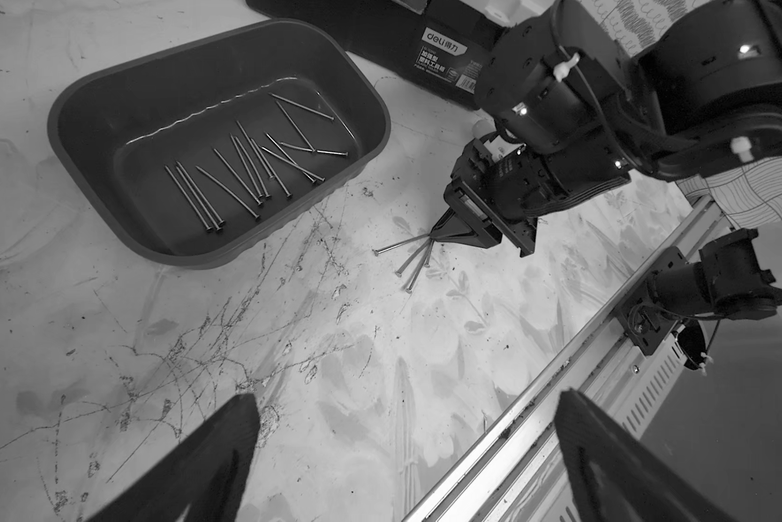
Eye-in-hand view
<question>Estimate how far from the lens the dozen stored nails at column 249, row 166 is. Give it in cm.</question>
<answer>32cm.</answer>
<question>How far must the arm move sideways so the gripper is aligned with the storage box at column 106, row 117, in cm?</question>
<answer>Left: 24cm.</answer>
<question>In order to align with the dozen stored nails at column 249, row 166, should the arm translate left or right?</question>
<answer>Left.</answer>
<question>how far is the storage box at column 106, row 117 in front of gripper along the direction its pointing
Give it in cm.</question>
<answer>21cm.</answer>
